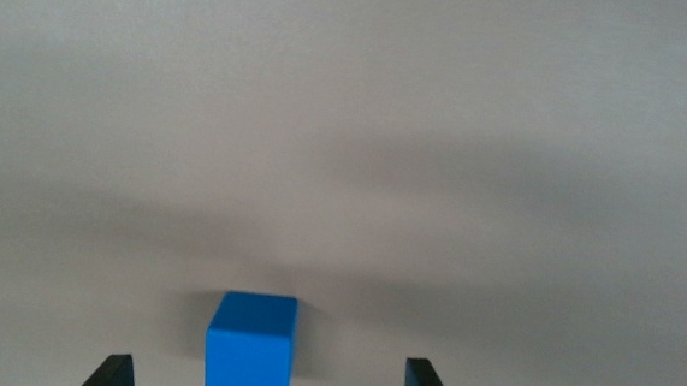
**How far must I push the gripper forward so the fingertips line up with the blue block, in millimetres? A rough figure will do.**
Along the tool axis, the blue block sits beyond the tool tip by 98 mm.

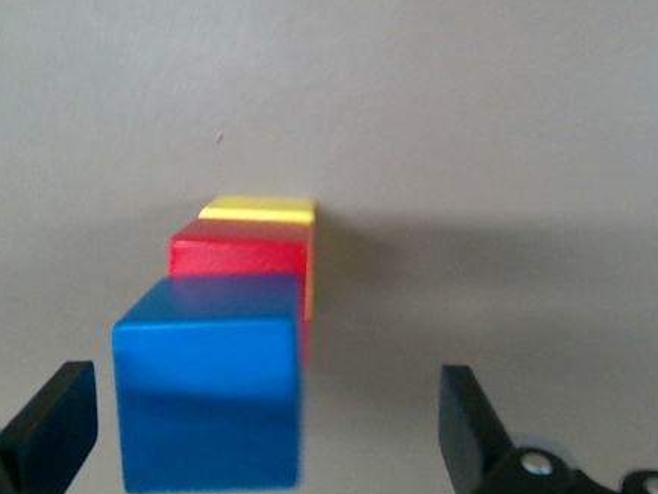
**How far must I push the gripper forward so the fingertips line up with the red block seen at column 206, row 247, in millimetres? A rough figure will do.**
Along the tool axis, the red block seen at column 206, row 247 sits beyond the tool tip by 46 mm.

